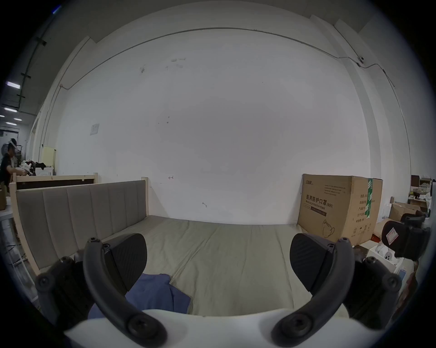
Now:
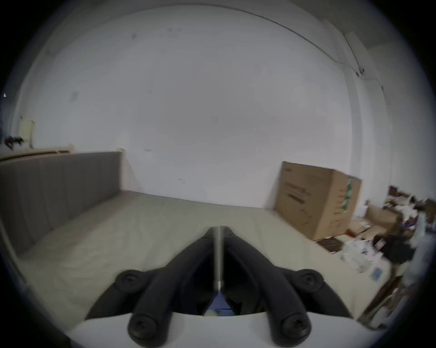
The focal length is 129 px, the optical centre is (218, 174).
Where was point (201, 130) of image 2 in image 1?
[218, 154]
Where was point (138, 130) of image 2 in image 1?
[159, 159]
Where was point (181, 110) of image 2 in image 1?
[197, 137]
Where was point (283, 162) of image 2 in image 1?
[303, 175]
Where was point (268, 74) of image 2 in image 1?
[275, 88]
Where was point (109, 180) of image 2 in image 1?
[135, 206]
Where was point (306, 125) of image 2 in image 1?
[321, 132]
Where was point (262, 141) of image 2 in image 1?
[279, 157]
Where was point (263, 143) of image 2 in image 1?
[281, 159]
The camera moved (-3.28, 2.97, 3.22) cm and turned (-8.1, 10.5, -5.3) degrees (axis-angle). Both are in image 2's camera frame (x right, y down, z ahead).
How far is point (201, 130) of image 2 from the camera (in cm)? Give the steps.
Match in image 1: (218, 154)
Lens distortion: small
Without the rotation = (218, 154) rotated by (8.1, -10.5, 5.3) degrees = (197, 133)
Shift in x = 197 − 201 = -4 px, too small to triangulate
Estimated depth ≈ 105.5 cm
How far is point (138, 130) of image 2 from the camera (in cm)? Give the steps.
Match in image 1: (159, 159)
Lens distortion: too large to triangulate
Estimated depth ≈ 98.4 cm
